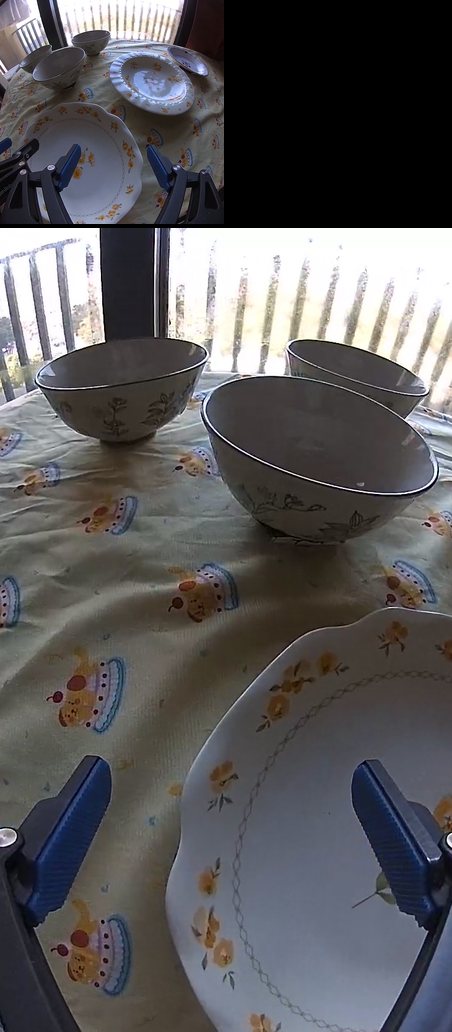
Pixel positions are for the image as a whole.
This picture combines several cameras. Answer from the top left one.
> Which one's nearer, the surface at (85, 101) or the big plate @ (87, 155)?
The big plate @ (87, 155) sits closer.
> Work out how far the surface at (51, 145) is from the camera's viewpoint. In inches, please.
Roughly 6.4 in.
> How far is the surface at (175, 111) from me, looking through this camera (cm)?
It's about 16.3 cm away.
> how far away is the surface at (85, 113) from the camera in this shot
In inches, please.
Looks like 6.8 in.
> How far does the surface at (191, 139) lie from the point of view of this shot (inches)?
The camera is 6.6 in from the surface at (191, 139).
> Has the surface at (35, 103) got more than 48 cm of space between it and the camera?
Nope.
